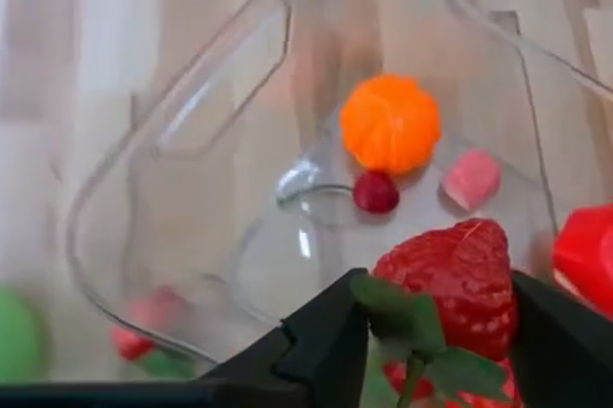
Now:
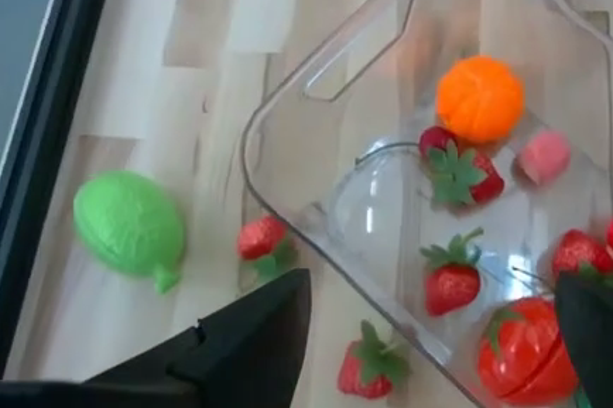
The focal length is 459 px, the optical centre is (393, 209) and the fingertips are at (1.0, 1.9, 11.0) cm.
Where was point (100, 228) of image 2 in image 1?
out of view
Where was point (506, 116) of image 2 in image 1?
[424, 139]
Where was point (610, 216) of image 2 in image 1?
[552, 236]
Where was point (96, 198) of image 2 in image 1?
out of view
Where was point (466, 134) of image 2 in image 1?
[383, 167]
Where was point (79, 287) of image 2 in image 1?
out of view
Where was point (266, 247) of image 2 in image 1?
[145, 344]
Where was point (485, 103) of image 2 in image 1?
[398, 129]
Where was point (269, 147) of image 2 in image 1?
[144, 209]
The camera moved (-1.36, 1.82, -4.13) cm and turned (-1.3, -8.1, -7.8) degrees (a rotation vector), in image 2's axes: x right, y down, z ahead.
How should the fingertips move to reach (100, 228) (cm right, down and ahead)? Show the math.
Same point in image 1: out of view, so can't triangulate
Estimated depth ~ 24.3 cm
Right of the camera ~ -15.7 cm
Down from the camera ~ 1.0 cm
From the fingertips = (right, down, depth) - fingertips = (-15.7, 1.0, 24.3) - (1.0, 1.9, 11.0) = (-16.7, -0.9, 13.3) cm
Is that point where the fingertips would close? no
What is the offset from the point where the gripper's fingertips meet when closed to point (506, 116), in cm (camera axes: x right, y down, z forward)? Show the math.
Same point in image 1: (424, 139)
Lens distortion: small
Without the rotation = (424, 139) rotated by (1.3, 8.1, 7.8) degrees = (501, 136)
Disparity in y = 136 - 116 = 20 px
Pixels from centre = 136 - 209 = -73 px
Depth = (focal length * move down - pixels from centre * move ahead) / disparity = (459 * 1.82 - (-73) * (-4.13)) / 20 = (835.38 - 301.49) / 20 = 533.89 / 20 = 26.7 cm
Right of the camera = (x - centre x) * depth / focal length = (506 - 393) * 26.7 / 459 = 6.6 cm
Down from the camera = (y - centre y) * depth / focal length = (116 - 209) * 26.7 / 459 = -5.4 cm
From the fingertips = (right, down, depth) - fingertips = (6.6, -5.4, 26.7) - (1.0, 1.9, 11.0) = (5.6, -7.3, 15.7) cm
Is that point where the fingertips would close? no
